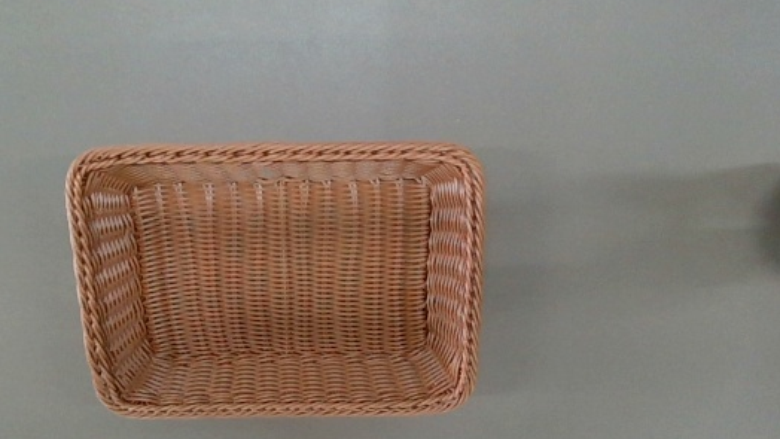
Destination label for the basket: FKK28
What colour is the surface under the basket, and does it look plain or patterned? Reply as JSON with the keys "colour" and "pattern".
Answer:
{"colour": "grey", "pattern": "plain"}
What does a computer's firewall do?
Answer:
A firewall monitors network traffic and blocks connections that its rules don't allow.
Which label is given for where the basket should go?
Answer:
The basket should go to the place labelled FKK28.
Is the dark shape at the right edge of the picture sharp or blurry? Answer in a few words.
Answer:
Blurry and out of focus.
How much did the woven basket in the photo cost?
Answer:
I can't tell the basket's price from a photo.
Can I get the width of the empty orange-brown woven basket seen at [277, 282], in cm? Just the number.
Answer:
23.9
